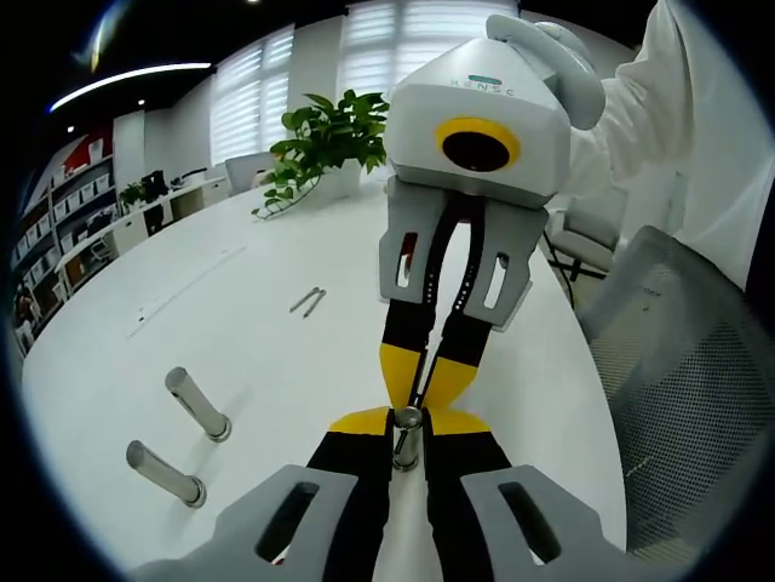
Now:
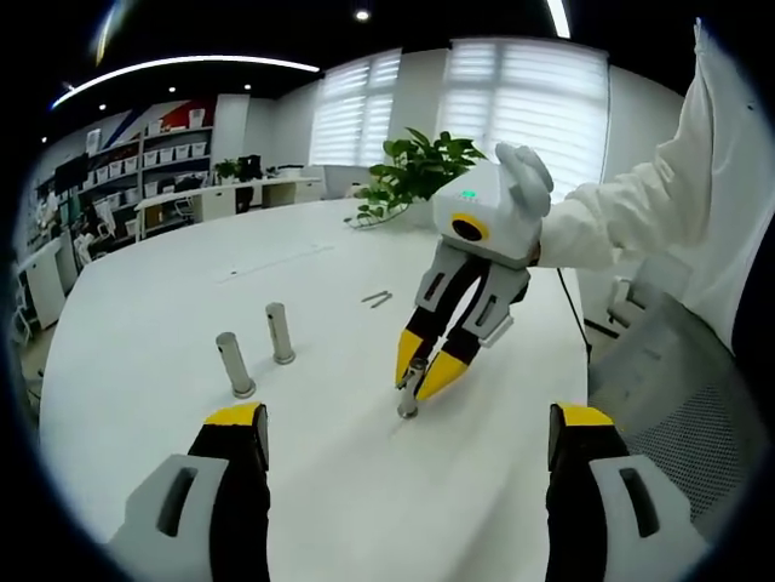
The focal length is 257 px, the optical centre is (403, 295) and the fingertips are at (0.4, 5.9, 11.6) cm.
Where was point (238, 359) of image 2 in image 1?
[161, 468]
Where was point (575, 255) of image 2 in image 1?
[575, 179]
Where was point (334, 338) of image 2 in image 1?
[270, 378]
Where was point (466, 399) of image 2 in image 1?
[468, 409]
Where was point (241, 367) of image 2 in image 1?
[172, 474]
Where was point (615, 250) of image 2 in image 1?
[610, 172]
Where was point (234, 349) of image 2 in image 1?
[150, 461]
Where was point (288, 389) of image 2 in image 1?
[238, 475]
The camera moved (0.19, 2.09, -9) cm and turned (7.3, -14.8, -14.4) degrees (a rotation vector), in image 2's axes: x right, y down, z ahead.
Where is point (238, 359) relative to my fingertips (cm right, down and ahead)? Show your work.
Same point in image 1: (161, 468)
Lens distortion: too large to triangulate
Depth ≈ 18.5 cm
Right of the camera ≈ -14.4 cm
Down from the camera ≈ 5.5 cm
Offset = (right, down, depth) - fingertips = (-14.4, 5.5, 18.5) - (0.4, 5.9, 11.6) = (-14.8, -0.4, 6.9) cm
Between the fingers? no
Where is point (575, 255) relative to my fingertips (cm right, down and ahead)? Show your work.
Same point in image 1: (575, 179)
Lens distortion: large, but it mostly cancels out here
Without the rotation = (575, 179) rotated by (-7.3, 14.8, 14.4) degrees = (710, 256)
Parallax in x = 710 - 575 = 135 px
Pixels from centre = 710 - 403 = 307 px
Depth = (focal length · move right - pixels from centre · move ahead) / parallax = (257 · 0.19 - 307 · (-9)) / 135 = (48.83 - (-2763)) / 135 = 2811.83 / 135 = 20.8 cm
Right of the camera ≈ 16.8 cm
Down from the camera ≈ -4.0 cm
Offset = (right, down, depth) - fingertips = (16.8, -4.0, 20.8) - (0.4, 5.9, 11.6) = (16.4, -9.9, 9.2) cm
Between the fingers? no
